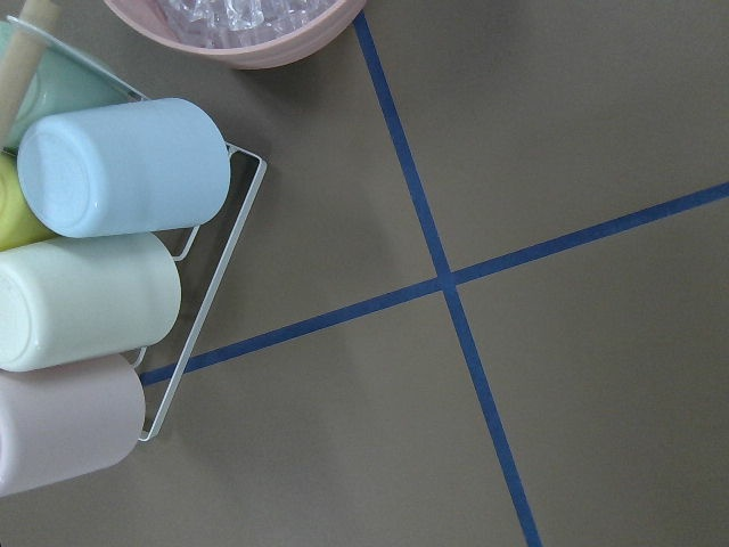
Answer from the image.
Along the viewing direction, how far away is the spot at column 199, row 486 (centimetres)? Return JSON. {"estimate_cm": 40.2}
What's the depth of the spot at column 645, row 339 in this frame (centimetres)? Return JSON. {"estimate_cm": 37.0}
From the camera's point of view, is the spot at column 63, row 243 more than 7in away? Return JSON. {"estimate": true}
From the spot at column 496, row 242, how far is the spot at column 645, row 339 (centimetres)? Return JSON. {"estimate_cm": 12.3}
